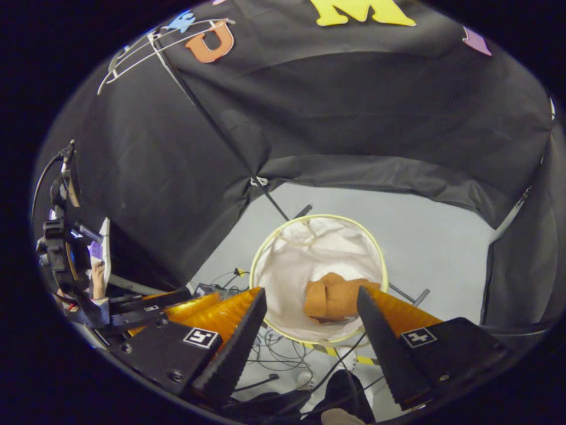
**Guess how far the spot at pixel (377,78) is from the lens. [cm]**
Around 40.8 centimetres

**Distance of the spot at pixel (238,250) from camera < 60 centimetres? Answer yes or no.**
No

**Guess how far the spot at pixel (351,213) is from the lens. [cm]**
Around 87.7 centimetres

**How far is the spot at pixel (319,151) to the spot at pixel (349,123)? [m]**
Around 0.253 metres

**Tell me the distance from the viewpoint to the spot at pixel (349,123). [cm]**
Around 64.7 centimetres

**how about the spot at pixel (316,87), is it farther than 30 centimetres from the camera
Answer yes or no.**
Yes

